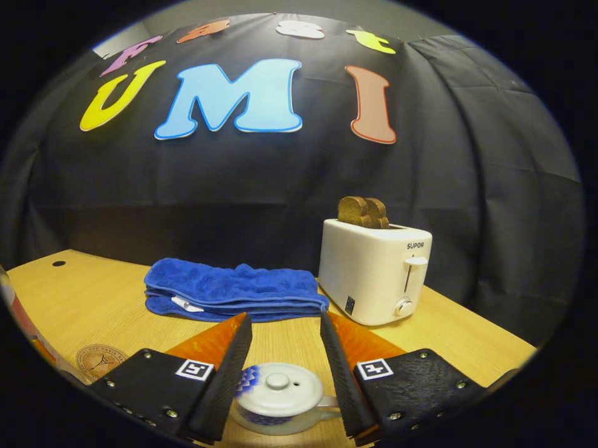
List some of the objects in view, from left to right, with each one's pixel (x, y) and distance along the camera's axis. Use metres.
blue towel: [195, 291]; 0.294 m
colourful letter cutout: [266, 85]; 0.378 m
colourful letter cutout: [372, 123]; 0.436 m
white toaster: [377, 276]; 0.234 m
brown bread slice: [377, 210]; 0.315 m

